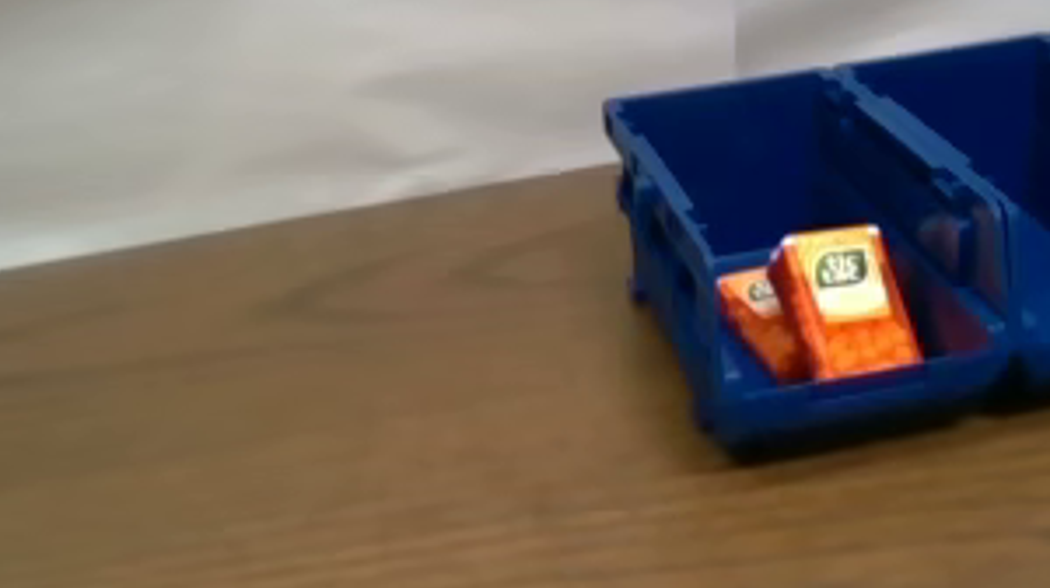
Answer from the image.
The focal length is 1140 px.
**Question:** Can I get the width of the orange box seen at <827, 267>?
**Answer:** I'd estimate 38 mm.

